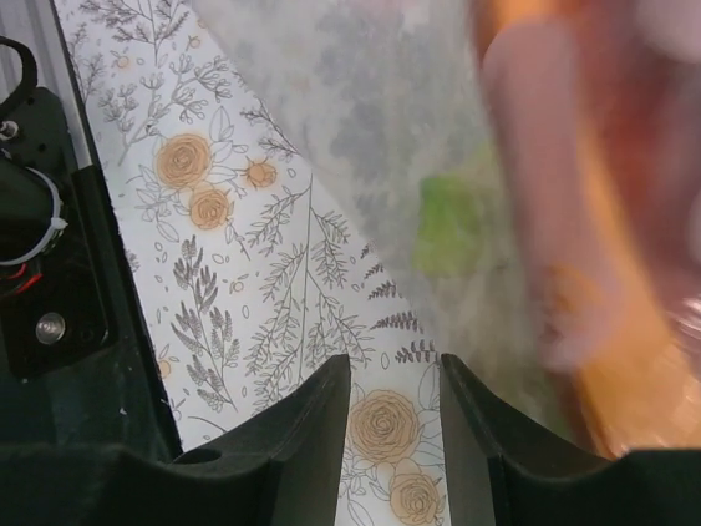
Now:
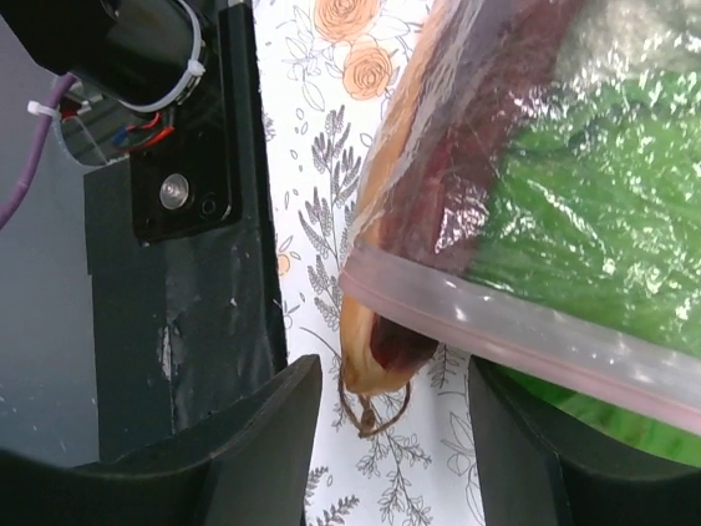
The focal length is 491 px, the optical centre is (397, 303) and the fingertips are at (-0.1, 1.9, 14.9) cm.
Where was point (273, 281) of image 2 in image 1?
[157, 384]
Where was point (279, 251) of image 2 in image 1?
[159, 358]
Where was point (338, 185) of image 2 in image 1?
[200, 296]
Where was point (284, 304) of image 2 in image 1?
[171, 401]
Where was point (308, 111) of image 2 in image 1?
[165, 243]
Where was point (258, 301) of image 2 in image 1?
[146, 404]
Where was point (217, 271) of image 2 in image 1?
[102, 388]
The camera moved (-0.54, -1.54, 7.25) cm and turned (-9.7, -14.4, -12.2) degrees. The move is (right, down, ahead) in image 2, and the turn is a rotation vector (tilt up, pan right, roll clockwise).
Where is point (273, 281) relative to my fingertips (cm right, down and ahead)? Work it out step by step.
Same point in image 1: (157, 384)
Lens distortion: small, but there's too little parallax to triangulate reliably
Depth ≈ 25.0 cm
Right of the camera = (x − centre x) × depth / focal length = (273 − 397) × 25.0 / 491 = -6.3 cm
Down from the camera = (y − centre y) × depth / focal length = (281 − 303) × 25.0 / 491 = -1.1 cm
Offset = (right, down, depth) − fingertips = (-6.3, -1.1, 25.0) − (-0.1, 1.9, 14.9) = (-6.2, -3.0, 10.1) cm
Between the fingers? no
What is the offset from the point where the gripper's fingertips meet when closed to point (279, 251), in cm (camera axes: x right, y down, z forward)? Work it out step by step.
Same point in image 1: (159, 358)
Lens distortion: small, but there's too little parallax to triangulate reliably
Depth ≈ 24.8 cm
Right of the camera = (x − centre x) × depth / focal length = (279 − 397) × 24.8 / 491 = -6.0 cm
Down from the camera = (y − centre y) × depth / focal length = (251 − 303) × 24.8 / 491 = -2.6 cm
Offset = (right, down, depth) − fingertips = (-6.0, -2.6, 24.8) − (-0.1, 1.9, 14.9) = (-5.9, -4.5, 9.9) cm
Between the fingers? no
